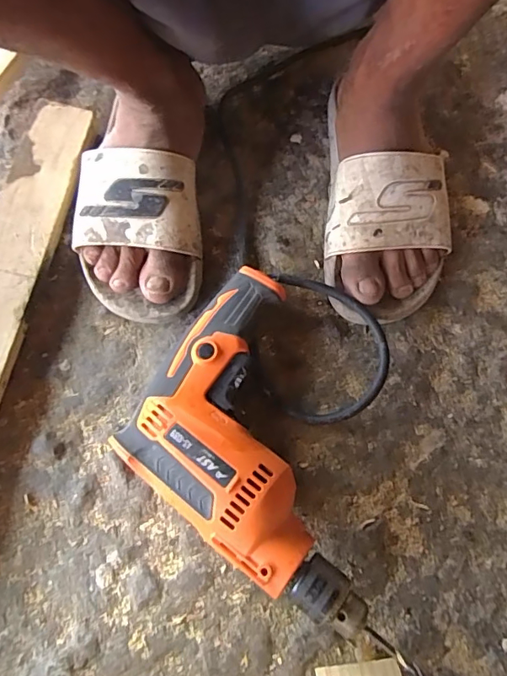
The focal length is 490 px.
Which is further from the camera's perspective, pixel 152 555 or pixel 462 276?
pixel 462 276

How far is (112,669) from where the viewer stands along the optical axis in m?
0.355

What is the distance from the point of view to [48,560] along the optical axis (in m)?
0.380

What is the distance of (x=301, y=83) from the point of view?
1.600ft

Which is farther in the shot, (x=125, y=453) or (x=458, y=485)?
(x=458, y=485)

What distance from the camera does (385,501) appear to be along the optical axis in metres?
0.374

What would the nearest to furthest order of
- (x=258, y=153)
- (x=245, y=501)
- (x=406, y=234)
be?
(x=245, y=501) < (x=406, y=234) < (x=258, y=153)

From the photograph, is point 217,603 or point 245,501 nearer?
point 245,501

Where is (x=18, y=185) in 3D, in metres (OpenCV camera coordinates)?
(-0.200, -0.132, 0.427)

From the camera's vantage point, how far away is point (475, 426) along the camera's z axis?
388mm

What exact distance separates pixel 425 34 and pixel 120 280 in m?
0.285

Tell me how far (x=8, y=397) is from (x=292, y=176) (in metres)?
0.311

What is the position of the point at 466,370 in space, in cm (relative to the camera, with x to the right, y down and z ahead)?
(17.8, 2.6, 40.2)

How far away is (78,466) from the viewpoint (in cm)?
39.4

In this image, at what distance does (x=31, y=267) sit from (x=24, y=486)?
0.564ft

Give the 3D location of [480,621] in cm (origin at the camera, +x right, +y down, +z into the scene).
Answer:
(16.1, 19.9, 35.2)

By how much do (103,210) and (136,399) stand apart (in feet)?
0.508

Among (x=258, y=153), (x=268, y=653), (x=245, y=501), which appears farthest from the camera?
(x=258, y=153)

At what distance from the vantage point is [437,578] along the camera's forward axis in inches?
14.23

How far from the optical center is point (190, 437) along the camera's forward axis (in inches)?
13.17

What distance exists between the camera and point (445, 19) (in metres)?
0.276

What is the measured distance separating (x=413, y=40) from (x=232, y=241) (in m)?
0.212

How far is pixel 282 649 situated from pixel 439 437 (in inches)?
7.41
